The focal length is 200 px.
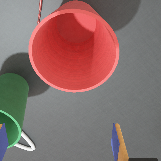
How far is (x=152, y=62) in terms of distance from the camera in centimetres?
30.2

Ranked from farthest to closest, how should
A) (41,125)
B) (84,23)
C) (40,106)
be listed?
1. (41,125)
2. (40,106)
3. (84,23)

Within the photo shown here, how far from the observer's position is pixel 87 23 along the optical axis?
0.267 m

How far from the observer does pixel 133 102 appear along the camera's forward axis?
1.120 feet

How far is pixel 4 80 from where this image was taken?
0.287 m

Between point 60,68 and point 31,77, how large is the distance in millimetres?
103

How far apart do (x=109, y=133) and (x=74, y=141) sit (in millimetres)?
70

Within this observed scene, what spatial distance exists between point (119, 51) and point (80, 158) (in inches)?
9.71

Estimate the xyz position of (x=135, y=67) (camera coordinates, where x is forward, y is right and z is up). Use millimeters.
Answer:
(306, 84, 21)

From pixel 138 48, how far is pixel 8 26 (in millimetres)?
182

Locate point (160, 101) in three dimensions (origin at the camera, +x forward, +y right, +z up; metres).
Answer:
(0.341, 0.135, -0.035)

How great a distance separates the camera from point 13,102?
0.254 meters

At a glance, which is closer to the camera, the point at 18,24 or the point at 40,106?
the point at 18,24

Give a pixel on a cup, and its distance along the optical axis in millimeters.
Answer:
(73, 48), 268 millimeters

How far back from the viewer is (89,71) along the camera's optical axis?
0.225 metres

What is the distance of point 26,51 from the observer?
29.3 centimetres

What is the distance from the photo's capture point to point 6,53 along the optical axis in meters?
0.294
